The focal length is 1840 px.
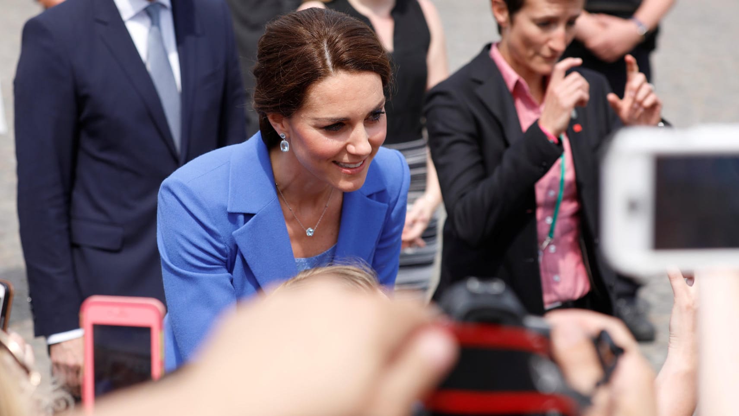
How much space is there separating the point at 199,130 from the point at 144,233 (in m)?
0.37

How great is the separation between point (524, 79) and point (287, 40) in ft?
5.37

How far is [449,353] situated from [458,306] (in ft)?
0.48

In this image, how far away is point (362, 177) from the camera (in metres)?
4.60

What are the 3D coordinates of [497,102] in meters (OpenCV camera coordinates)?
(0.40, -0.33, 5.77)

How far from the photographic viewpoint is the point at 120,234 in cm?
567

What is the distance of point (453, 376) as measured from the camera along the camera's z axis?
1.59 metres

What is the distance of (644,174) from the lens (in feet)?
5.83

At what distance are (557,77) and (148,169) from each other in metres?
1.29

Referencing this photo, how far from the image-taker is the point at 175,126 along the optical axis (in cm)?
577

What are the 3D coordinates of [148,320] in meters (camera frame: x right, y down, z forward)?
(-0.43, 0.22, 3.54)

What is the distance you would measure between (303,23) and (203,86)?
4.16 feet

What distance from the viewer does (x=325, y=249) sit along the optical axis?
15.7 feet

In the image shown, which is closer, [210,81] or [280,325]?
[280,325]

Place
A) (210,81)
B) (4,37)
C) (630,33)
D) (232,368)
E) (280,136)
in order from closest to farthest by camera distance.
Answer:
(232,368), (280,136), (210,81), (630,33), (4,37)

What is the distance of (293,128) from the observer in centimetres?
462

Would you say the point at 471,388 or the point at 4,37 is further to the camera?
the point at 4,37

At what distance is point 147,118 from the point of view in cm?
559

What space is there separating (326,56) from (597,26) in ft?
12.8

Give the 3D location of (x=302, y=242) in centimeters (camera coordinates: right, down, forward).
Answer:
(-17, 9, 477)

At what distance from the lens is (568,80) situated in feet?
17.5

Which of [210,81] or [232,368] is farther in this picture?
[210,81]

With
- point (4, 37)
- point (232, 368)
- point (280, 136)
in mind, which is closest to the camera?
point (232, 368)
